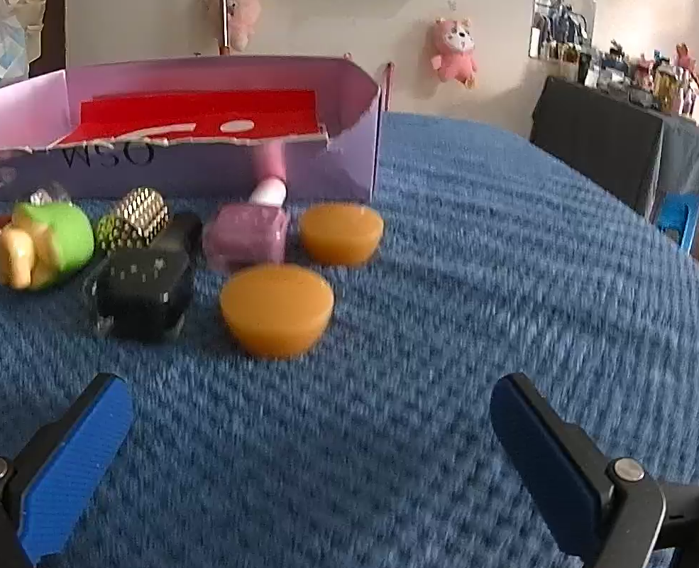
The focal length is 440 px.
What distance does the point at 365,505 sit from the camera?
98 millimetres

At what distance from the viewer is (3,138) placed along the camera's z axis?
0.276 meters

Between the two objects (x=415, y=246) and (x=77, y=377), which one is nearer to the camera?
(x=77, y=377)

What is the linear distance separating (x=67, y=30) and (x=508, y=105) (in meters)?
1.700

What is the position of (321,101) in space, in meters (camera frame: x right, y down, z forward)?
(-0.026, -0.184, 0.415)

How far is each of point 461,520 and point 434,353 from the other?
6.3 centimetres

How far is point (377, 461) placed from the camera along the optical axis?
0.360 feet

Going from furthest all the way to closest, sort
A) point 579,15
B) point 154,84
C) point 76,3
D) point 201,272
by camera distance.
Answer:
point 579,15
point 76,3
point 154,84
point 201,272

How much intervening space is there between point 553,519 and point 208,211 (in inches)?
8.44

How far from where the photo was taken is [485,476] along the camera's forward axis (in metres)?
0.107

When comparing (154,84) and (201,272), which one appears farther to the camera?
(154,84)

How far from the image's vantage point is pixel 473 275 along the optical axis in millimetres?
192

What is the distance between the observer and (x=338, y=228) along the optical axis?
0.622 feet

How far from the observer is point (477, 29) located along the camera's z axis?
52.13 inches

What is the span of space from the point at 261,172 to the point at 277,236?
7.2 centimetres

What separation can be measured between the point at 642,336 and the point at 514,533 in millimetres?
118

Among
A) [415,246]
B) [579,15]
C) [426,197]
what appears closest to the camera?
[415,246]

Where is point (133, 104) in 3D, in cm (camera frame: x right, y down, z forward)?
(-22.0, -18.4, 38.1)

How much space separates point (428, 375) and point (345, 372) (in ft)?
0.089

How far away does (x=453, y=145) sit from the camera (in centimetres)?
39.4

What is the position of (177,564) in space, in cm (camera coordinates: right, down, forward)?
(-3.6, 6.4, 7.7)

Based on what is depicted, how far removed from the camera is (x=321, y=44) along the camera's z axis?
131.6 cm

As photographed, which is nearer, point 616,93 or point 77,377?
point 77,377
